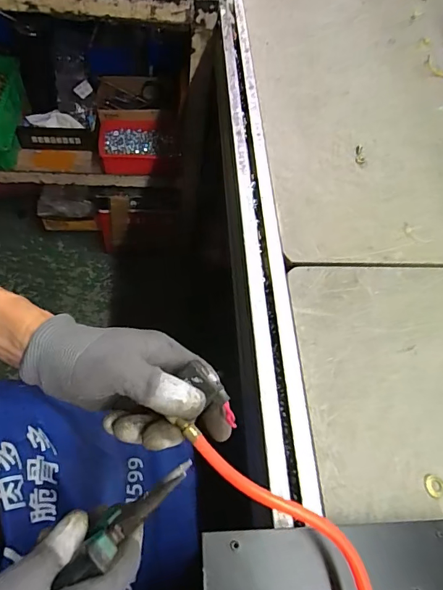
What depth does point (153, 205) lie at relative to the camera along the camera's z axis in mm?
1010

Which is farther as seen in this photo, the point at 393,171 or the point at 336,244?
the point at 393,171

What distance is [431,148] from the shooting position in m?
0.539

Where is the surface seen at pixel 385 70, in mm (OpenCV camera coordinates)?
(242, -336, 599)

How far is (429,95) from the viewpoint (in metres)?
0.584

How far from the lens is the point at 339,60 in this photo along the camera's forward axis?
595 mm

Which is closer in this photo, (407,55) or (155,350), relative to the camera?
(155,350)

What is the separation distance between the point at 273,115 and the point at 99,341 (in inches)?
15.51

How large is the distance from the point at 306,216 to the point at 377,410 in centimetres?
20.9

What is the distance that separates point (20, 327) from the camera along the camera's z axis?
0.290 m

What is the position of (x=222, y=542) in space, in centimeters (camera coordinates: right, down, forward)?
(-0.1, 17.0, 30.4)

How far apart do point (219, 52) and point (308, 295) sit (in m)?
0.387

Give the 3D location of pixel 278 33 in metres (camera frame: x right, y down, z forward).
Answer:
(0.086, -0.404, 0.602)

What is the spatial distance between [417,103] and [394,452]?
1.541ft

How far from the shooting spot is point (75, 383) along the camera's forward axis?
270mm

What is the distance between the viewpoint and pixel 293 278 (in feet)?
1.392

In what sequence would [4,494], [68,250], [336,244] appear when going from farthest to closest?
[68,250] > [336,244] > [4,494]

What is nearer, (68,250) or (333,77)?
(333,77)

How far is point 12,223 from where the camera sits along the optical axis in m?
1.216

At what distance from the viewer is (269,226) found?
44.8 cm

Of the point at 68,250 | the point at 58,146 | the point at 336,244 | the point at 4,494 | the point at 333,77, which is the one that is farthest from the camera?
the point at 68,250

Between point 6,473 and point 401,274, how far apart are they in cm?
42.3

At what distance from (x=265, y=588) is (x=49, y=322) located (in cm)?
23.4
